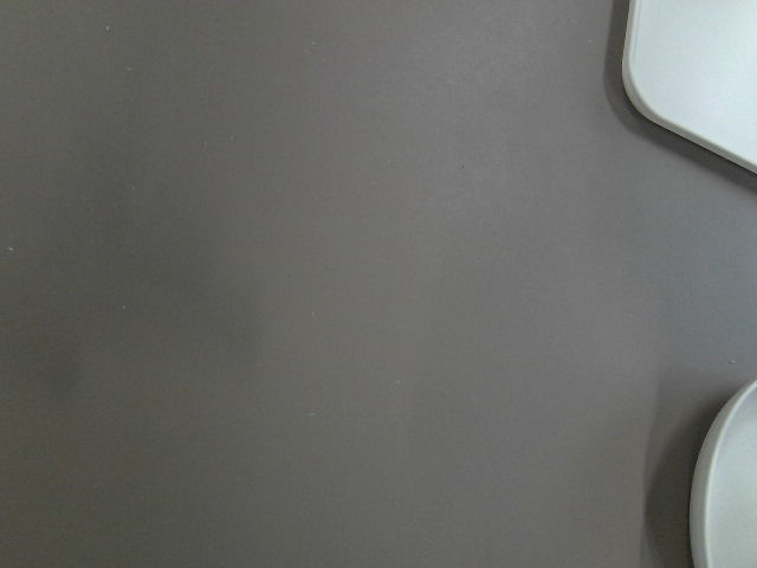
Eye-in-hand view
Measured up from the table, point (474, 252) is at zero centimetres.
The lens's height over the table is twenty-six centimetres.
